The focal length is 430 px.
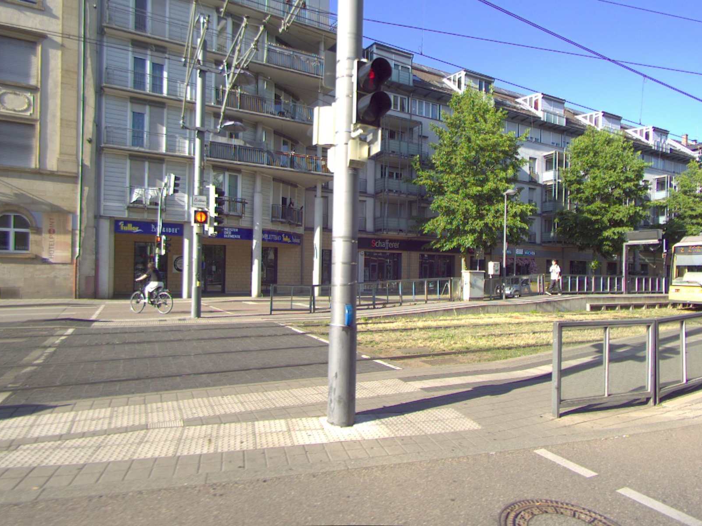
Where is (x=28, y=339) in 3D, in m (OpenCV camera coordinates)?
(-6.36, 1.46, 8.60)

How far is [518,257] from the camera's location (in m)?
39.7

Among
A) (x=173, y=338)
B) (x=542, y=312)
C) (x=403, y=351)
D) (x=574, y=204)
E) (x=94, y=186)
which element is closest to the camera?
(x=403, y=351)

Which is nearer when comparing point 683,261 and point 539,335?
point 539,335

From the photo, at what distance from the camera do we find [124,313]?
14393 mm

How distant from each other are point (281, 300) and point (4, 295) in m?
12.2

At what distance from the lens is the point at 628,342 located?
26.8 feet

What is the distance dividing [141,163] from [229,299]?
7.95 metres

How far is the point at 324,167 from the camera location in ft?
13.7

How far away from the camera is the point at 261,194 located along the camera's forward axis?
84.2ft

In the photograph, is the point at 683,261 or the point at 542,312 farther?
the point at 683,261

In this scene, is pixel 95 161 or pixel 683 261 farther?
pixel 95 161

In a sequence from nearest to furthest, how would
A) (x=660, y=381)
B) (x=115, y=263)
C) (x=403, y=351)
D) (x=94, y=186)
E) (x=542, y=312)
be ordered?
(x=660, y=381), (x=403, y=351), (x=542, y=312), (x=94, y=186), (x=115, y=263)

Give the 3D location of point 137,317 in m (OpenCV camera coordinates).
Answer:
(-6.25, 1.54, 12.79)

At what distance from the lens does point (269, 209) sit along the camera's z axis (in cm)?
2610

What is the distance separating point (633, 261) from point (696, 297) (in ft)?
89.9

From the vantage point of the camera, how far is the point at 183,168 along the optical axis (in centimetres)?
2281

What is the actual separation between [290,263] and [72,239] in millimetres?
12822

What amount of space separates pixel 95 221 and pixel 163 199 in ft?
10.5

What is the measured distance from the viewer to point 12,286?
19.4 metres

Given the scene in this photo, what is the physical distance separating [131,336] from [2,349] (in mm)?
2146

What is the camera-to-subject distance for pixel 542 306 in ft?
54.8

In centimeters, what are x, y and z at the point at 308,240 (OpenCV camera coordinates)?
(-296, -150, 3015)
